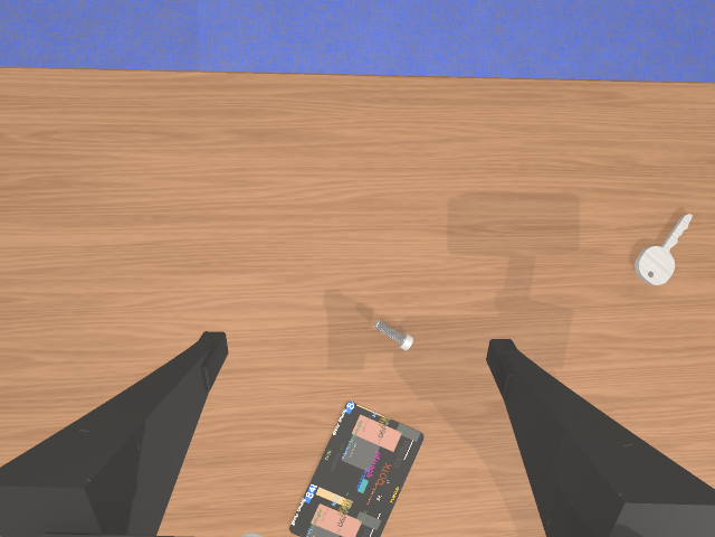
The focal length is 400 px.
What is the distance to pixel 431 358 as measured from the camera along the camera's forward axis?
0.827ft

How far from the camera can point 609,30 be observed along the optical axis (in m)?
1.087

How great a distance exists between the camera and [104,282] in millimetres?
234

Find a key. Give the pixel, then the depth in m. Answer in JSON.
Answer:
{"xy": [660, 256], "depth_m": 0.264}

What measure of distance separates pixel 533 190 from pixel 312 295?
0.158m

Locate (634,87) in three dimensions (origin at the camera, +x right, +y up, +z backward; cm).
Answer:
(18.5, 12.1, -26.8)

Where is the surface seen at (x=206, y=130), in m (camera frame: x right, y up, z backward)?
(-0.091, 0.083, -0.241)

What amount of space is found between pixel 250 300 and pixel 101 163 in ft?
0.388

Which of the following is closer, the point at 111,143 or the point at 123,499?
the point at 123,499

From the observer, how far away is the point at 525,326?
258 millimetres

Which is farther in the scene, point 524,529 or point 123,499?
point 524,529

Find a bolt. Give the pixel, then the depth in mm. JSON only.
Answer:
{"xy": [394, 335], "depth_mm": 243}

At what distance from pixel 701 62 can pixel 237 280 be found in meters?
1.468

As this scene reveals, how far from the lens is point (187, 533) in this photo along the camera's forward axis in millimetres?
237

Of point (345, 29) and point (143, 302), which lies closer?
point (143, 302)

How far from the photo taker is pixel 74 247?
0.764ft

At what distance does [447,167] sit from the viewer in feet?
0.835

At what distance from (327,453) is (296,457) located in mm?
19

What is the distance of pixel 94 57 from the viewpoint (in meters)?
0.960

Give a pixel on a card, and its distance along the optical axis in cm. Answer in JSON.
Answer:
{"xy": [358, 477], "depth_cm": 24.6}
